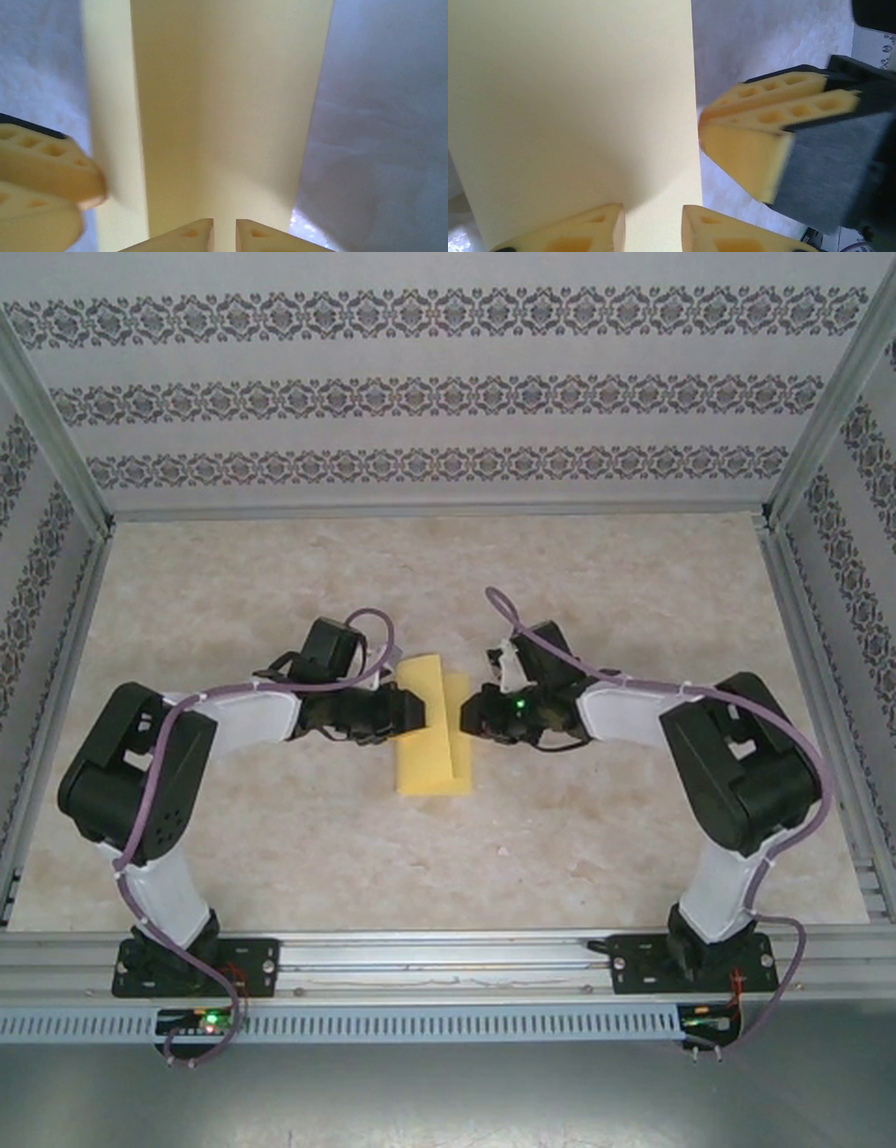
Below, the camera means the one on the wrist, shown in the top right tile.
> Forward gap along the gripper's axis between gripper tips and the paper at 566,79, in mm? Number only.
15
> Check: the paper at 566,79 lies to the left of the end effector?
yes
